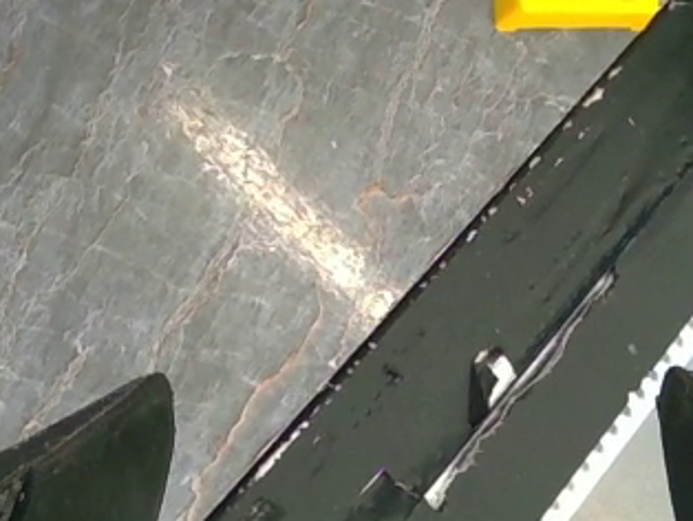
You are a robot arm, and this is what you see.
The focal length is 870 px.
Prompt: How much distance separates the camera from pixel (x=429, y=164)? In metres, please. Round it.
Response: 0.35

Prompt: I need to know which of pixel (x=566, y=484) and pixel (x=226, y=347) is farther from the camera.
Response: pixel (x=566, y=484)

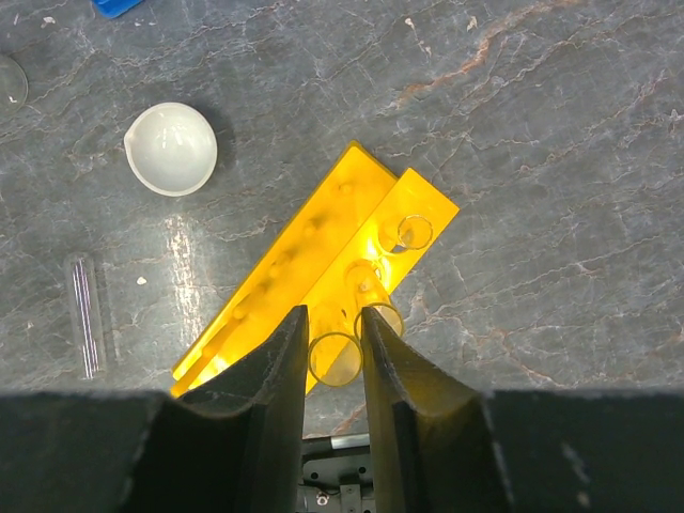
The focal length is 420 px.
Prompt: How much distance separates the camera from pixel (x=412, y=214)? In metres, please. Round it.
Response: 0.24

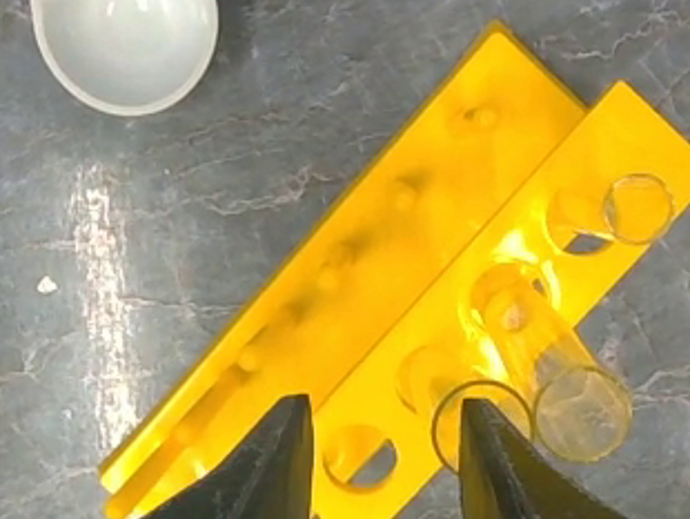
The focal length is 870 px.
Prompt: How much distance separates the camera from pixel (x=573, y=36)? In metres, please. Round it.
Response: 0.32

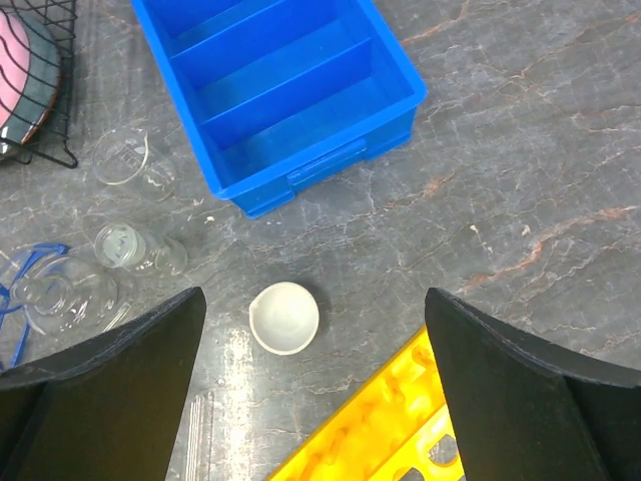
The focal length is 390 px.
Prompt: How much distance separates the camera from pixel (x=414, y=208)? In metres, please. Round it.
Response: 0.39

